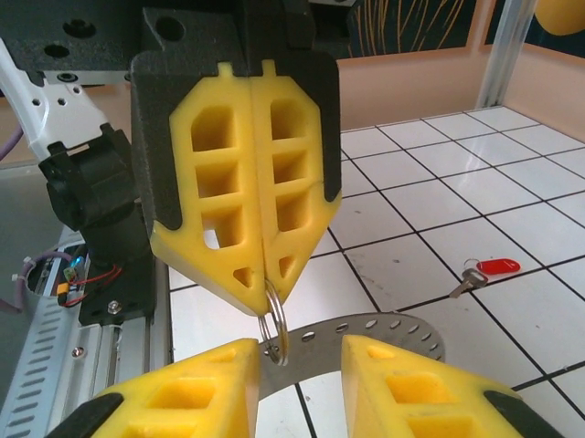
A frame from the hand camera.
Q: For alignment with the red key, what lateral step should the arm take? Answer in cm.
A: 22.1 cm right
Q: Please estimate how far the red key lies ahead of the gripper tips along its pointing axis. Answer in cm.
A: ~26.2 cm
